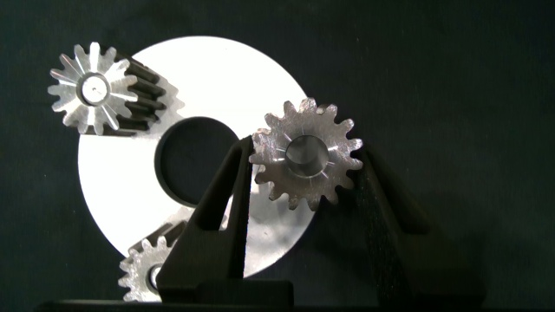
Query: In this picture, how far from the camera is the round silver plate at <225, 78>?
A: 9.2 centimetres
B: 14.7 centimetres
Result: B
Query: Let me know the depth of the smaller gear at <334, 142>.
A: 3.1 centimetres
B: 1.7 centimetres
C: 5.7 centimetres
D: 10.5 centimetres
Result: D
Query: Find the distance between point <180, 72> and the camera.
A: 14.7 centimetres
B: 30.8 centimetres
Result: A
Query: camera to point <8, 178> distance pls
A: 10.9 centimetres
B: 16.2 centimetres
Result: B
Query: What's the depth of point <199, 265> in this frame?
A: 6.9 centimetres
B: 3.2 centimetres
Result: A
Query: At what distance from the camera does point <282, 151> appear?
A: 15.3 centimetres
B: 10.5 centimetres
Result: B
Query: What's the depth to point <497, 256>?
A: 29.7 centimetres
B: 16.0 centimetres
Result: B
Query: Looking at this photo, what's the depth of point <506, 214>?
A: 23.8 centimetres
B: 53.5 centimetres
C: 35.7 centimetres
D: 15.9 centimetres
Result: D
